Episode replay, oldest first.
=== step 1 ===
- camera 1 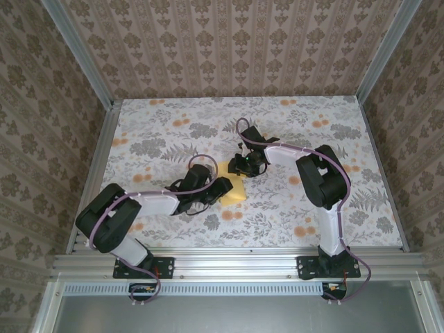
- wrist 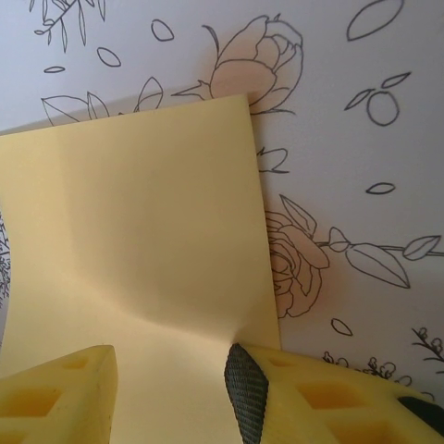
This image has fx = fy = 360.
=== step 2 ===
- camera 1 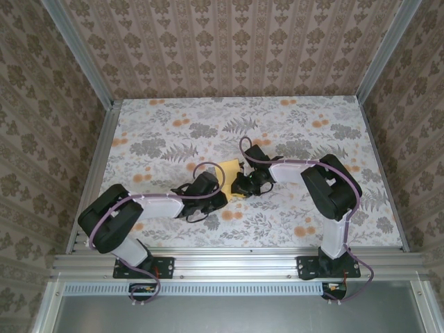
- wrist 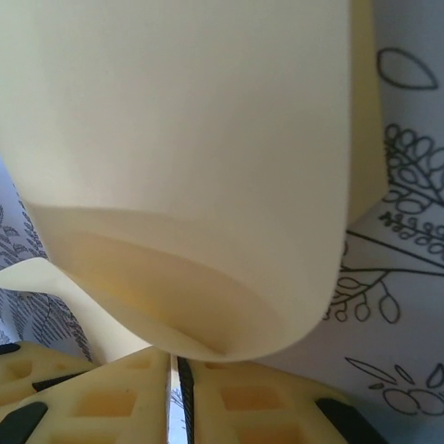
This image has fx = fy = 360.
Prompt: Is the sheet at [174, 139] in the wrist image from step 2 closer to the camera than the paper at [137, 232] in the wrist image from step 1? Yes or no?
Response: Yes.

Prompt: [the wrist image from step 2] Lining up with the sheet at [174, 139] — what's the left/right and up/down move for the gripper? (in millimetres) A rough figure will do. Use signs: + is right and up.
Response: [-2, +58]

